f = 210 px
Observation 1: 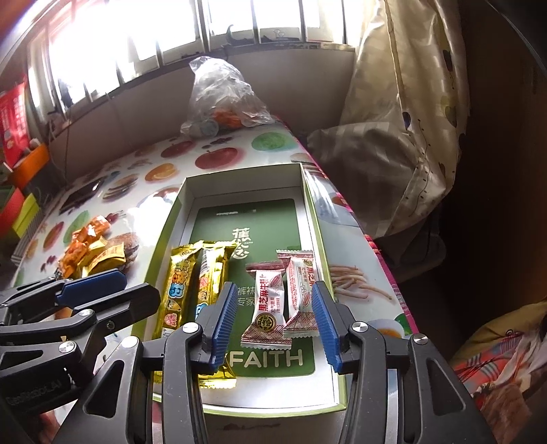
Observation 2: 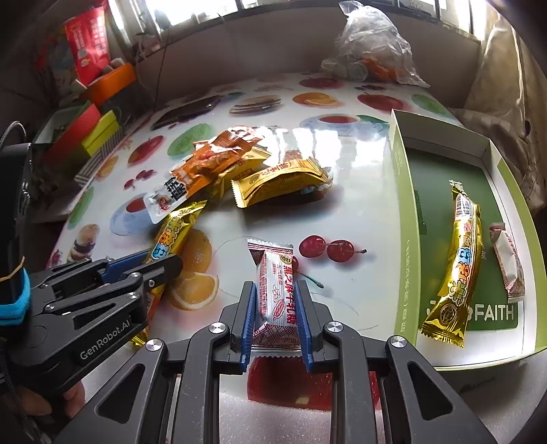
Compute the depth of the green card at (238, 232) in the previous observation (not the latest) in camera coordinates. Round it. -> 9 inches.
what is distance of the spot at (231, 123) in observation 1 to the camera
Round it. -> 17 inches.
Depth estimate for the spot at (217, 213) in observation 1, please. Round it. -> 10 inches.
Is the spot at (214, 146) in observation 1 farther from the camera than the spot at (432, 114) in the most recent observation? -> Yes.
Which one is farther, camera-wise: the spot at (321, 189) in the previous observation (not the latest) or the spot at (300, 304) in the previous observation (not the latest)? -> The spot at (321, 189) in the previous observation (not the latest).
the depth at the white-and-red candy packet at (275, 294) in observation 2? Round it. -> 4 inches.
